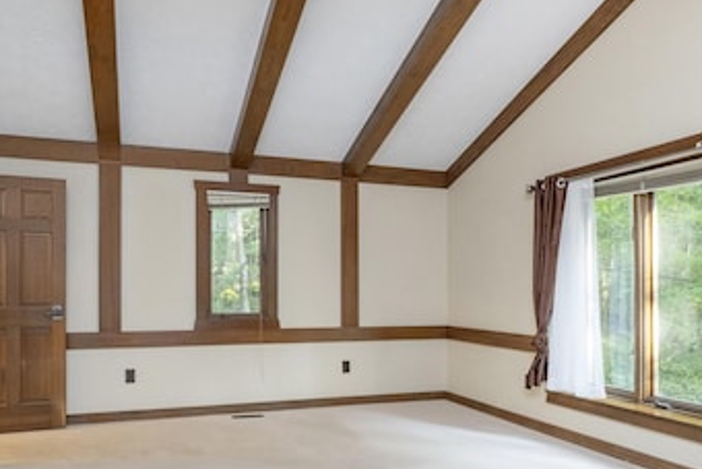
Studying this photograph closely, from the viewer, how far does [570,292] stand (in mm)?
4610

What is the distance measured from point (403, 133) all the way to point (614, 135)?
2008 mm

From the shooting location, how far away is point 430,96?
5.26 metres

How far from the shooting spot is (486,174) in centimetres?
594

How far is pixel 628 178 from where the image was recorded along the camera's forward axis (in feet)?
13.9

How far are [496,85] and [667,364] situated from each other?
100 inches

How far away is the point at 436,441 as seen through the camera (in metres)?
4.65

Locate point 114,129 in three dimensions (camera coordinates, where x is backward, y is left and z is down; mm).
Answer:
(-5145, 1989, -873)

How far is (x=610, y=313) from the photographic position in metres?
4.57

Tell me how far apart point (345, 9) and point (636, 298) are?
2880 mm

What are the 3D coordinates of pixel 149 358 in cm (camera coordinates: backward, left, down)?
(-544, 183, 114)

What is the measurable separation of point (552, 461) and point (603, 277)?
4.73ft

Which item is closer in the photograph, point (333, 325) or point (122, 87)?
point (122, 87)

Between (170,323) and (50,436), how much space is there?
1356 millimetres

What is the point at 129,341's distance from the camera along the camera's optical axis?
17.7ft

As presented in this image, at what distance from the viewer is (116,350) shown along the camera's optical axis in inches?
211

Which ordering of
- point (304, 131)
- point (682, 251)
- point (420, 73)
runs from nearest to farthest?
point (682, 251), point (420, 73), point (304, 131)

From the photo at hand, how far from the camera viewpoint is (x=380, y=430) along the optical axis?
195 inches

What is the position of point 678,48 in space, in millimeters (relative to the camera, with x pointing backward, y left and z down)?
(-3878, -2041, -1149)

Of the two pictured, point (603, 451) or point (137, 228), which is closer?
point (603, 451)

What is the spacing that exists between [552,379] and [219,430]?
8.95 feet

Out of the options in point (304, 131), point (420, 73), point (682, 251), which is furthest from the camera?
point (304, 131)

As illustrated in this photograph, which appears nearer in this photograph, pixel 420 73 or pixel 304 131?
pixel 420 73
